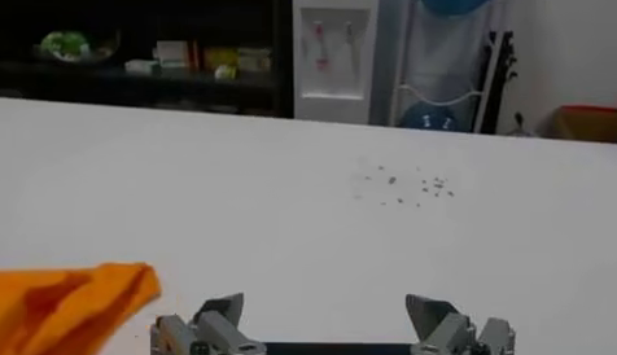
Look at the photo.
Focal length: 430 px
**Point column 84, row 83 is how far from the camera?**
The depth is 2.08 m.

**i need the depth for point column 613, row 49**
Roughly 1.74 m.

**Find which of point column 318, row 51 and point column 510, row 201 lies farther from the camera.**
Point column 318, row 51 is the farther one.

**closest to cam between point column 261, row 87 and point column 311, row 226?**
Point column 311, row 226 is the nearer one.

**Give me the range from the camera to point column 393, row 202.**
0.48 m.

**Measure the straight-line distance from point column 613, row 49 to point column 393, row 202.**
About 1.77 m, straight-line.

